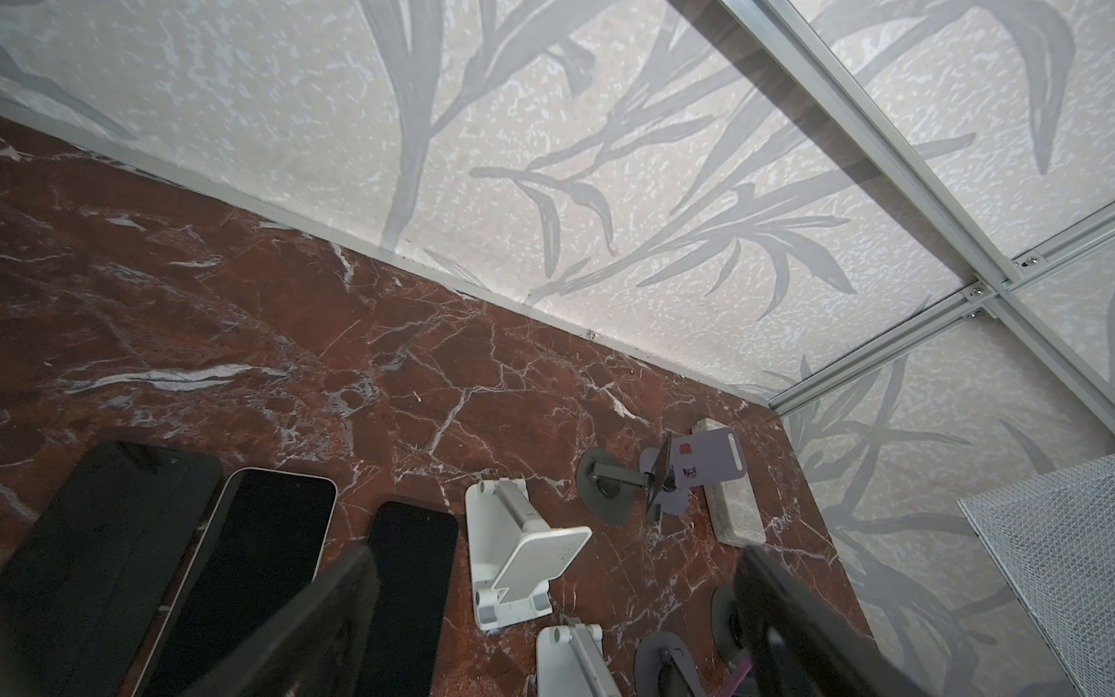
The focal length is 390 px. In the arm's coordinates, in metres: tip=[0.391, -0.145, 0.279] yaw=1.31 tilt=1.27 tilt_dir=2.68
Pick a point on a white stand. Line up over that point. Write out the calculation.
White stand: at (520, 553)
Where the gripper would land: (342, 672)
Offset right in the image ≈ 0.082 m
Offset up in the image ≈ 0.060 m
Image right, in the arm's axes = (cos(yaw), sin(yaw)) = (cos(1.31), sin(1.31)) = (0.258, 0.966)
Image up, in the arm's axes = (-sin(yaw), cos(yaw)) = (-0.966, 0.258)
Move = offset right * image right + offset up * image up = 0.082 * (0.258, 0.966) + 0.060 * (-0.966, 0.258) = (-0.037, 0.095) m
New position = tip + move = (0.391, -0.145) + (-0.037, 0.095) = (0.354, -0.050) m
Distance to move = sqrt((-0.037)^2 + 0.095^2) = 0.102 m
Lined up to begin with (within 0.02 m)? 0.102 >= 0.02, so no
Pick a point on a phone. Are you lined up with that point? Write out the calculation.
Phone: at (257, 555)
Where the gripper would land: (342, 672)
Offset right in the image ≈ -0.075 m
Offset up in the image ≈ 0.055 m
Image right, in the arm's axes = (cos(yaw), sin(yaw)) = (cos(1.31), sin(1.31)) = (0.258, 0.966)
Image up, in the arm's axes = (-sin(yaw), cos(yaw)) = (-0.966, 0.258)
Move = offset right * image right + offset up * image up = -0.075 * (0.258, 0.966) + 0.055 * (-0.966, 0.258) = (-0.072, -0.058) m
New position = tip + move = (0.391, -0.145) + (-0.072, -0.058) = (0.319, -0.203) m
Distance to move = sqrt((-0.072)^2 + (-0.058)^2) = 0.092 m
Lined up (within 0.02 m)? 0.092 >= 0.02, so no
